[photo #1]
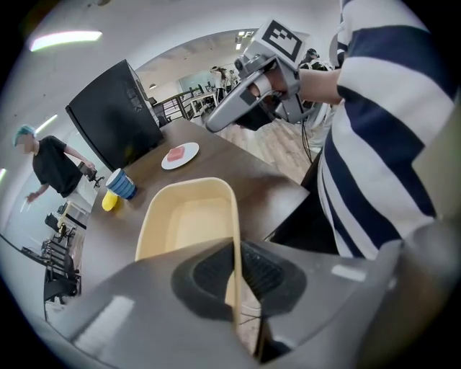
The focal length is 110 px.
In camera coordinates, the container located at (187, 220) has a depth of 6.0 in.
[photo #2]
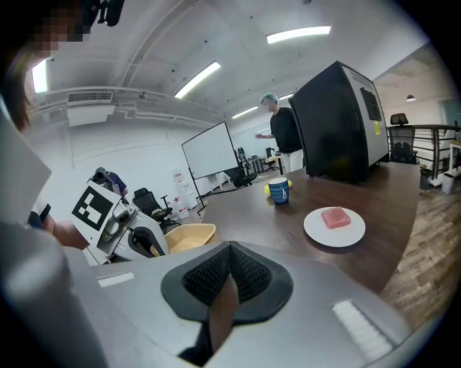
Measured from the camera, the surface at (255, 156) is 186.4 in away.
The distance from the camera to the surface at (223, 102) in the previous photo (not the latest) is 4.9 in.
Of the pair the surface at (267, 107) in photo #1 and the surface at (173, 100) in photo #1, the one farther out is the surface at (173, 100) in photo #1.
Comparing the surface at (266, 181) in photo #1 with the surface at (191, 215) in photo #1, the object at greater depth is the surface at (266, 181) in photo #1.
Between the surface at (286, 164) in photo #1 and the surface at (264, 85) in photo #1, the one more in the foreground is the surface at (264, 85) in photo #1.
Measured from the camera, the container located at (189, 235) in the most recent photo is 10.6 in away.
